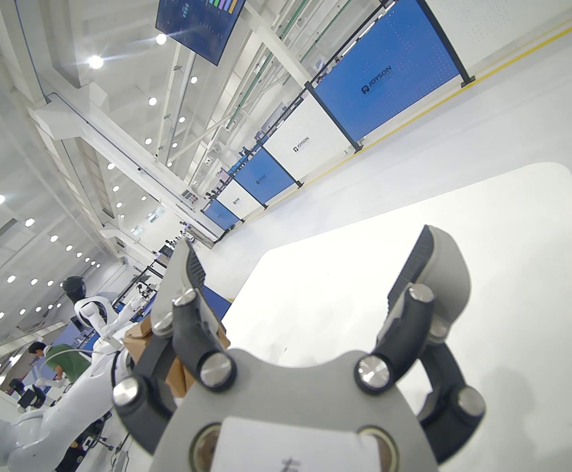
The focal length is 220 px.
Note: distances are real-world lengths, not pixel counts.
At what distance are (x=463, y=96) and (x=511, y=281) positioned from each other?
2833 millimetres

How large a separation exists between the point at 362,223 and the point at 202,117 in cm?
584.0

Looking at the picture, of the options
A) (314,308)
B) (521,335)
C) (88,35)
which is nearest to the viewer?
(521,335)

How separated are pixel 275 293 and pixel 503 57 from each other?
306.6 cm

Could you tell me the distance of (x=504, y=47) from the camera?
1.814 metres

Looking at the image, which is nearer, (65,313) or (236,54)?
(236,54)

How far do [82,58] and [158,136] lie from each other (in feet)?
8.760

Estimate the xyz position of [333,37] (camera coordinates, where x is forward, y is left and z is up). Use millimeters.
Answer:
(3431, -673, 3144)

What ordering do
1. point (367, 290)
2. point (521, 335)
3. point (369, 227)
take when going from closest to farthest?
point (521, 335) < point (367, 290) < point (369, 227)

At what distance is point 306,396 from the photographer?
0.172 feet

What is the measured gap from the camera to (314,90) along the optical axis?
2.921 meters

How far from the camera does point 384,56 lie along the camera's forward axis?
2.305 m

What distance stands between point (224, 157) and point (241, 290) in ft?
17.079

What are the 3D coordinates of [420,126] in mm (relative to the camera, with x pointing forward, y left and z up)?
(2430, -1473, 1155)

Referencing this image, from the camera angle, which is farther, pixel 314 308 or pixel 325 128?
pixel 325 128

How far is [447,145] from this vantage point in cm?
178.1

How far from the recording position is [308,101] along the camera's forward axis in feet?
10.191

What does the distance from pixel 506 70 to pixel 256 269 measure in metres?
2.902

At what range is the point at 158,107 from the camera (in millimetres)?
4541

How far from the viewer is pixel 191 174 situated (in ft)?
20.164

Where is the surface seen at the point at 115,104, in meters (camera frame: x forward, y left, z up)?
(3.592, 3.209, 2.210)

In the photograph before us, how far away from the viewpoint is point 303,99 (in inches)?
122.94
